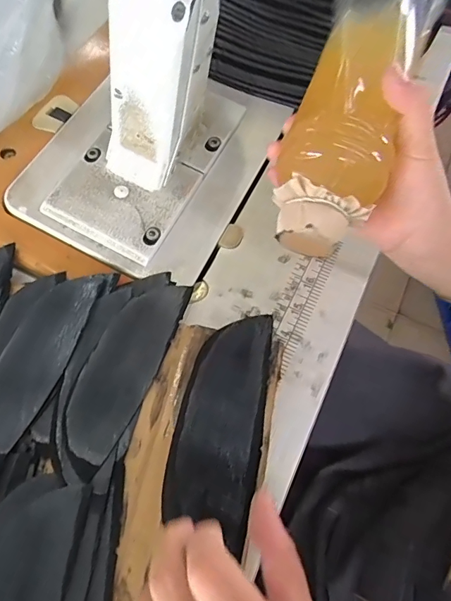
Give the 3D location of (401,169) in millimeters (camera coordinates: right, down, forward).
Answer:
(105, -81, 282)

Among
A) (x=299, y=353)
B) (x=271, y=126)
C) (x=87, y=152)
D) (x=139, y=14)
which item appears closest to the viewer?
(x=139, y=14)

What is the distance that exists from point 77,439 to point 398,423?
0.305m

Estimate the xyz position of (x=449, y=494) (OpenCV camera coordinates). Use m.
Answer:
(0.167, 0.149, 0.367)

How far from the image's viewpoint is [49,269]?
0.326 metres

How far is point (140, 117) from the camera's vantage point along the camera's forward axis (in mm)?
304

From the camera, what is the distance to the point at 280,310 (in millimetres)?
336

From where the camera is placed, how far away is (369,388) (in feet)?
1.478

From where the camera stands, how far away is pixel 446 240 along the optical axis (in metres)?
0.313

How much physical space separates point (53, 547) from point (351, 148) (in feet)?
0.945

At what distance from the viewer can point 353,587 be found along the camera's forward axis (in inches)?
14.36

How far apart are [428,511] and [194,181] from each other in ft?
1.055

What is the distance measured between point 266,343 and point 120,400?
0.105m

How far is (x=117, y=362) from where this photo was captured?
296mm

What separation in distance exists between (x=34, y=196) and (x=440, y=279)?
0.318 metres

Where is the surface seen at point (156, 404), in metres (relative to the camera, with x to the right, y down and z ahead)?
(-0.049, 0.070, 0.290)

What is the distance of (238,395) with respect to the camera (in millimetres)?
283

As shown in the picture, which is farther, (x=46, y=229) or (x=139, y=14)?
(x=46, y=229)

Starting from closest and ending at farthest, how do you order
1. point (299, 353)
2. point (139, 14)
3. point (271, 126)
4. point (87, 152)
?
point (139, 14) < point (299, 353) < point (87, 152) < point (271, 126)

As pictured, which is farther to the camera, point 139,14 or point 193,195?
point 193,195

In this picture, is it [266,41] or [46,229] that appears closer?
[46,229]

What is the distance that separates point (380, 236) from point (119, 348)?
0.641 ft

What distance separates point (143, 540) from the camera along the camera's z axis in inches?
10.03
